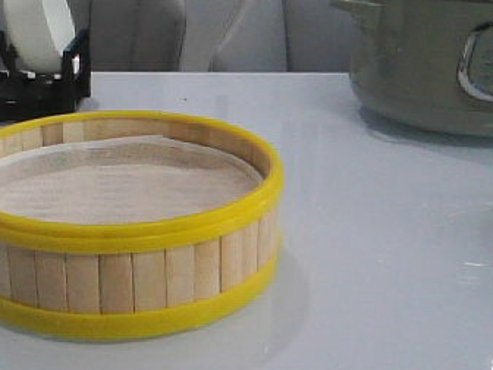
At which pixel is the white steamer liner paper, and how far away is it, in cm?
(109, 179), 54.6 cm
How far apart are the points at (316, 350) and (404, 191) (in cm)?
24.9
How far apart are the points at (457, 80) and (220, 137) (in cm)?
25.7
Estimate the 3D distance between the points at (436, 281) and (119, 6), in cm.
120.5
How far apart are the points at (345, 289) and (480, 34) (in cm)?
31.9
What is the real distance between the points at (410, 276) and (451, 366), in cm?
9.7
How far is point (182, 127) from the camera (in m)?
0.57
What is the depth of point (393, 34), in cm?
68.8
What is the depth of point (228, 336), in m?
0.41
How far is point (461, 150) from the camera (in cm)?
69.1
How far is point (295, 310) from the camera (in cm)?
43.3
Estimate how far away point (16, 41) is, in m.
0.73
